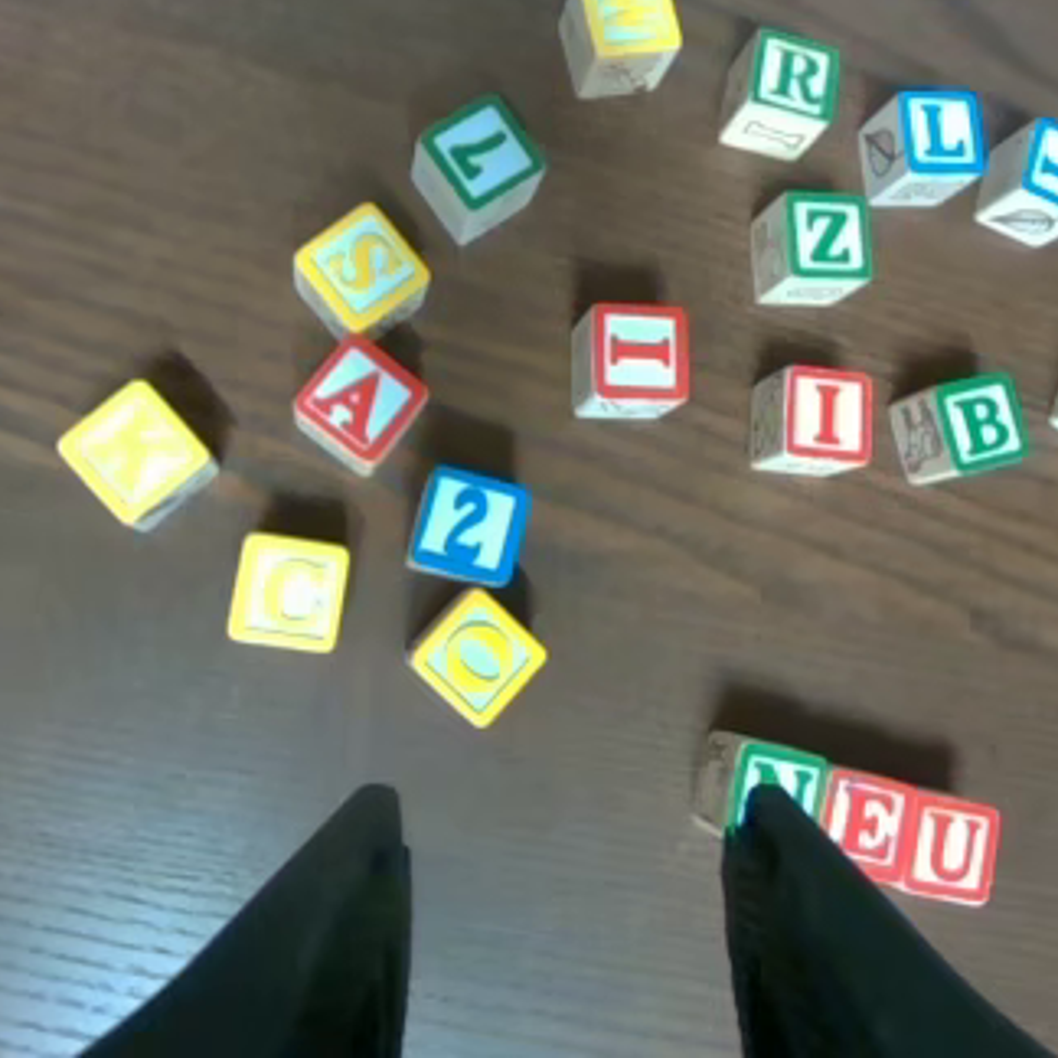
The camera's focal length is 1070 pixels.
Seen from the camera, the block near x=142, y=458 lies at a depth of 29.3 centimeters.
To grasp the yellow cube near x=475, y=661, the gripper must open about 3.1 centimeters.
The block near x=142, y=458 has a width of 3.0 centimeters.
